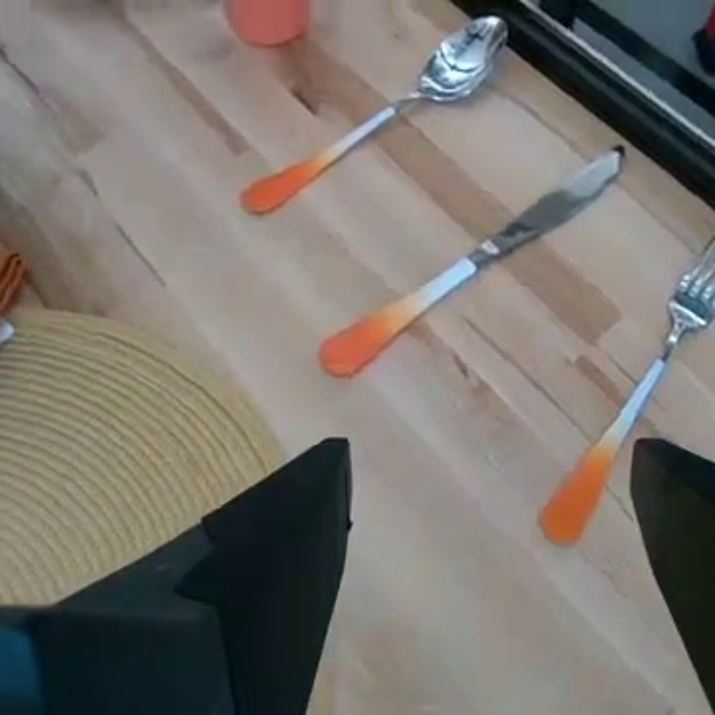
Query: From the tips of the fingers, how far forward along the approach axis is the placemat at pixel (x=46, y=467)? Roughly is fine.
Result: 0.18 metres.
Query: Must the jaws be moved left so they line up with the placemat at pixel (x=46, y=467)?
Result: Yes.
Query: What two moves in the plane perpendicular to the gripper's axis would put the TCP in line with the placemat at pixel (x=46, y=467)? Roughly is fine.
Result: 0.20 metres left, 0.10 metres down.
